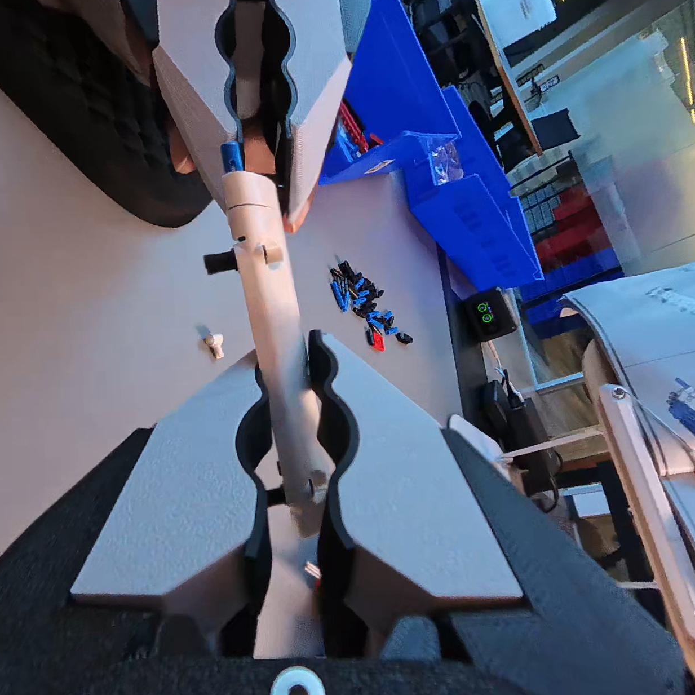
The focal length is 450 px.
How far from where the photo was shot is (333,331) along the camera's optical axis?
0.400 meters

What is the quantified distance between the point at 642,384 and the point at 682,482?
89mm

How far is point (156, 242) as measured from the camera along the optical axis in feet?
0.878

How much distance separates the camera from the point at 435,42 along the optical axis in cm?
329.0

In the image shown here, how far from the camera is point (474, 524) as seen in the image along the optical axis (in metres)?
0.075

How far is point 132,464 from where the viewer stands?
0.262ft

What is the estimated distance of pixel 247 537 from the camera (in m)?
0.068

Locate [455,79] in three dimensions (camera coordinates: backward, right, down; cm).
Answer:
(-370.3, 77.9, -200.2)

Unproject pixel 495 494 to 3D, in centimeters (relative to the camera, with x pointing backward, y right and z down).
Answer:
(-8.1, 2.5, 2.6)

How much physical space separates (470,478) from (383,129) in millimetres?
682

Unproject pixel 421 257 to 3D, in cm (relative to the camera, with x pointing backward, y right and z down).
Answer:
(-67.1, 10.0, -12.5)

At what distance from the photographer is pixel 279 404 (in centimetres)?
11.8

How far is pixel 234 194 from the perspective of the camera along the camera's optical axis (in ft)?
0.373

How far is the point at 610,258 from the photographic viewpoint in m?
4.791
